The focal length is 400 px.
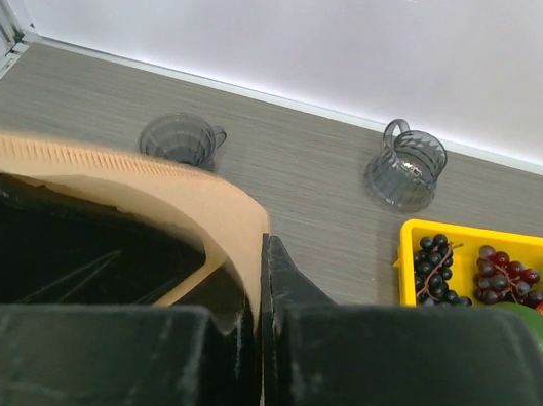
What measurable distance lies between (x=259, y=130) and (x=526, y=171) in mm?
459

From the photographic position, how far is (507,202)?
0.644 meters

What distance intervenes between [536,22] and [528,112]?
158 millimetres

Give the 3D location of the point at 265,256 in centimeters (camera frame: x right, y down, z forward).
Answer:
(-0.2, 1.6, 11.9)

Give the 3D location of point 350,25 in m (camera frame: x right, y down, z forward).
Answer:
(0.115, -0.259, 0.578)

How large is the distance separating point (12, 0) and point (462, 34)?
0.746 meters

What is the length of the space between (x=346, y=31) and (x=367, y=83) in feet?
0.331

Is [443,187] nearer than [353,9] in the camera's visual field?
No

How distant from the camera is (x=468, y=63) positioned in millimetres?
580

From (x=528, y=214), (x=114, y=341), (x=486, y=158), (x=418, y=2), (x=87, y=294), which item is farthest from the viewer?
(x=486, y=158)

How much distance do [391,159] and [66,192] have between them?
1.704 ft

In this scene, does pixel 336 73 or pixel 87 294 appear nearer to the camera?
pixel 87 294

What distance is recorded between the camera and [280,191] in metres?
0.616

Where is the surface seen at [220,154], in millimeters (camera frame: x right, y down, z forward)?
(-82, -78, 640)

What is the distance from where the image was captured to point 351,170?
64.6 centimetres

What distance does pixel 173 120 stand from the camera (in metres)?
0.563

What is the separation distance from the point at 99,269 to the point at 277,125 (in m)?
0.585

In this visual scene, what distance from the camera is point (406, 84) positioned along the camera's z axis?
0.639 metres

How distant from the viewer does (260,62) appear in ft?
2.210

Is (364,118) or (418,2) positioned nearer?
(418,2)

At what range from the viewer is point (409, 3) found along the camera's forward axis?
0.531 m

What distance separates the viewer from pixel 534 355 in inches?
1.30

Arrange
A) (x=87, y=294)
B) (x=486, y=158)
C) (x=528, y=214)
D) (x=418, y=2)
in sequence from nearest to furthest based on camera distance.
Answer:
(x=87, y=294) → (x=418, y=2) → (x=528, y=214) → (x=486, y=158)
